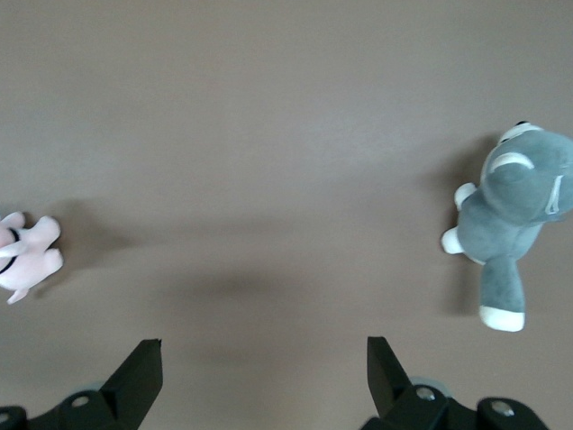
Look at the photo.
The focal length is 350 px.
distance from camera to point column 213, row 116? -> 552 mm.
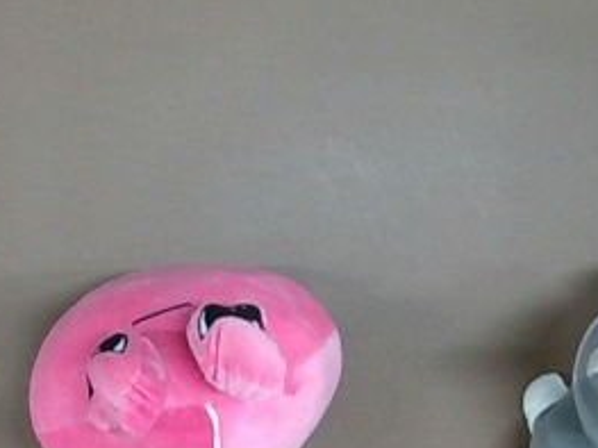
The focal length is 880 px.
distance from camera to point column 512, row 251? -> 632 mm.
